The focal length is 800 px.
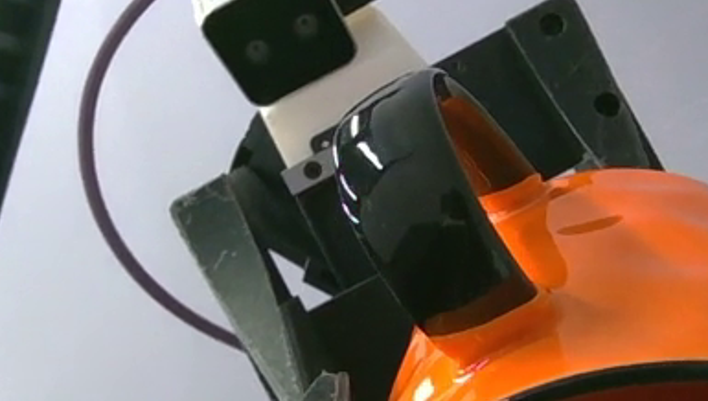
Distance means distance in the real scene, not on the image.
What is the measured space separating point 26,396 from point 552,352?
0.950 meters

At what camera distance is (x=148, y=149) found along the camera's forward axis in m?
0.849

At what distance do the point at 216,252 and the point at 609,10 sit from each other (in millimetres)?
619

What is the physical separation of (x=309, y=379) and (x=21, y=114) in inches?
98.89

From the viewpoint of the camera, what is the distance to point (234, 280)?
23.8cm

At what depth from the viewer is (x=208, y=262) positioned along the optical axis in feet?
0.801

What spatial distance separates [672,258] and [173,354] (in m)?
0.807

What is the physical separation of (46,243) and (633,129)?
0.812 m

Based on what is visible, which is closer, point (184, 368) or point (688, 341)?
point (688, 341)

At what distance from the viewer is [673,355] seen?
0.298ft

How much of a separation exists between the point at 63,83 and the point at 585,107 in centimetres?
78.7

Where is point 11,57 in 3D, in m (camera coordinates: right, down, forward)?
(-0.988, -0.413, 2.351)

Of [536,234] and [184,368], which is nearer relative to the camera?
[536,234]

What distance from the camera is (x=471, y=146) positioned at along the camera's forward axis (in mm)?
133

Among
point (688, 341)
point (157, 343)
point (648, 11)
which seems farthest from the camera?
point (157, 343)

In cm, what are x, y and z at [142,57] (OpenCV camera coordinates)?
(-21.8, -14.8, 83.5)

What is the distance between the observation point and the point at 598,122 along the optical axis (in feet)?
0.730

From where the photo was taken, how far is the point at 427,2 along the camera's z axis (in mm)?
813

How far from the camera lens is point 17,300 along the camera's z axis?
0.931m

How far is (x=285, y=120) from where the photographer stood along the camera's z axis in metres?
0.278

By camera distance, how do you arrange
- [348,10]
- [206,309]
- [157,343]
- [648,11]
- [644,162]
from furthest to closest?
[157,343], [206,309], [648,11], [348,10], [644,162]

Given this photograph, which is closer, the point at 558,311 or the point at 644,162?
the point at 558,311

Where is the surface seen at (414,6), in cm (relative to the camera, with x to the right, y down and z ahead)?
(6.3, -20.0, 81.7)
